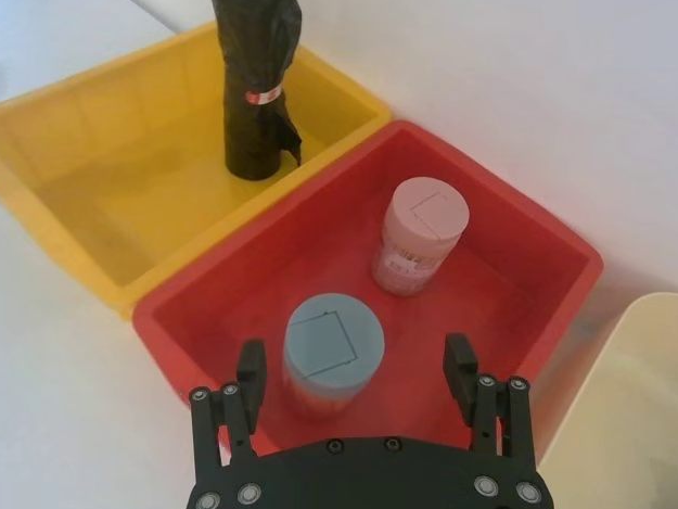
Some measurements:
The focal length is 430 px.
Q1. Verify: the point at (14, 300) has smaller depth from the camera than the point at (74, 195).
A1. Yes

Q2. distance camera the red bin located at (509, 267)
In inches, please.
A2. Approx. 13 inches

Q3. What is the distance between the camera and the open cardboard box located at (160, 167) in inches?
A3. Not found

